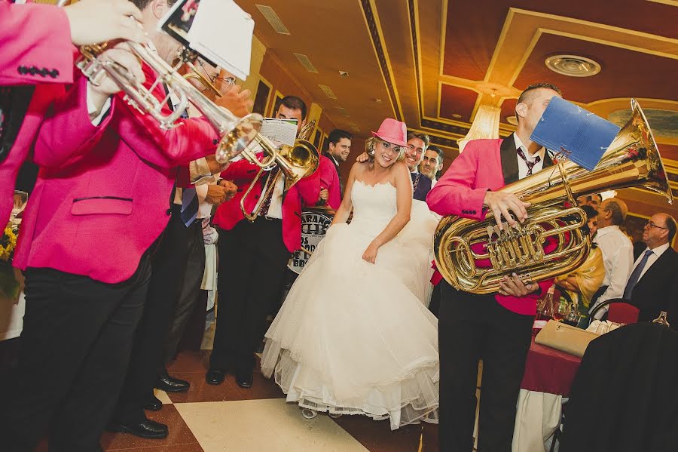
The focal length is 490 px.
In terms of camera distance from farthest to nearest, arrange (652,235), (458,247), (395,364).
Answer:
(652,235)
(395,364)
(458,247)

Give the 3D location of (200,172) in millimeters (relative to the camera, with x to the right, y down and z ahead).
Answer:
(-590, -227, 2076)

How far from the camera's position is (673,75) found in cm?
665

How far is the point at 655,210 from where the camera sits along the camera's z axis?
49.0ft

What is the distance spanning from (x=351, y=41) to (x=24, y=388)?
303 inches

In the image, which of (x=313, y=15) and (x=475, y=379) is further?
(x=313, y=15)

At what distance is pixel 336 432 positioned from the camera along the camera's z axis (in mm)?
2918

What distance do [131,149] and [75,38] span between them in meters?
0.54

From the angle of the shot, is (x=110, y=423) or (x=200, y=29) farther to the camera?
(x=110, y=423)

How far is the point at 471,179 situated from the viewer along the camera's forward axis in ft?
7.56

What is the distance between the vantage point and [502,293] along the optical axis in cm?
213

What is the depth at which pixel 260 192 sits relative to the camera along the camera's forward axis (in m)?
3.40

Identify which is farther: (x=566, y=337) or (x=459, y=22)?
(x=459, y=22)

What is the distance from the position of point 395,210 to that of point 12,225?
7.76 feet

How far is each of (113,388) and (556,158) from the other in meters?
1.83

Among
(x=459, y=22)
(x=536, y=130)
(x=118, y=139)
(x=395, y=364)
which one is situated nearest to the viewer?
(x=118, y=139)

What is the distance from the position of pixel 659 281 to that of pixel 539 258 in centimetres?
81

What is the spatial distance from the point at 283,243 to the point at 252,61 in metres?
6.25

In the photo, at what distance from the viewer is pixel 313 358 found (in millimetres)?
2941

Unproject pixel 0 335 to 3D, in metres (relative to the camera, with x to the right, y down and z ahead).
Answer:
(-1.51, 0.49, 2.18)

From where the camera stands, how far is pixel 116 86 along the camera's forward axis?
4.01ft

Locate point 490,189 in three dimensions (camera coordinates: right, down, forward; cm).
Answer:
(69, -16, 223)

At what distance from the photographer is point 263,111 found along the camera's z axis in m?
9.71
